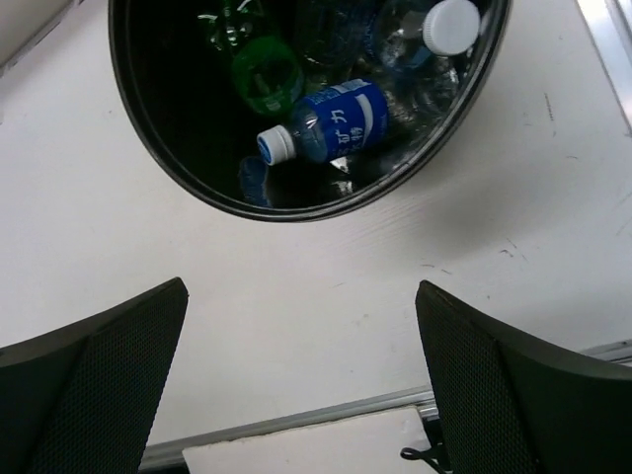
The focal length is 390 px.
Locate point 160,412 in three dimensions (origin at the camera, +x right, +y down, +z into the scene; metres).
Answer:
(-0.267, 0.289, 0.656)

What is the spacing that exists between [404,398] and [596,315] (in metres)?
0.241

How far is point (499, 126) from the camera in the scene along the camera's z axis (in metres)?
0.414

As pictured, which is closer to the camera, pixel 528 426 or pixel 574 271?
pixel 528 426

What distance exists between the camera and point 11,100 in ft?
2.198

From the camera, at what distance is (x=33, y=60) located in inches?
25.10

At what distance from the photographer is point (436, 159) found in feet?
1.449

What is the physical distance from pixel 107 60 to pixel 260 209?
52.6 centimetres

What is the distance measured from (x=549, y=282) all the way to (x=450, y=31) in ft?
1.105

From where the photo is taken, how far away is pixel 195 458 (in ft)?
2.089

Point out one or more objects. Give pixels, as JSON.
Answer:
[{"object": "green bottle", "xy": [263, 74]}, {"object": "clear bottle", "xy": [410, 39]}, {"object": "blue-labelled bottle", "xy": [337, 118]}]

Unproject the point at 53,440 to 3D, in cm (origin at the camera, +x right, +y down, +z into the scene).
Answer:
(-5.2, 3.9, 7.5)

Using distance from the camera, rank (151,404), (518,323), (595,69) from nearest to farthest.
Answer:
(151,404)
(595,69)
(518,323)

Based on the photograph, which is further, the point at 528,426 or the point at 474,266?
the point at 474,266

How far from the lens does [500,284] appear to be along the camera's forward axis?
438 millimetres

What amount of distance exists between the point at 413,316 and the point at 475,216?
0.464 ft

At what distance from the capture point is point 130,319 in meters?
0.105

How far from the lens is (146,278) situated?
0.621m
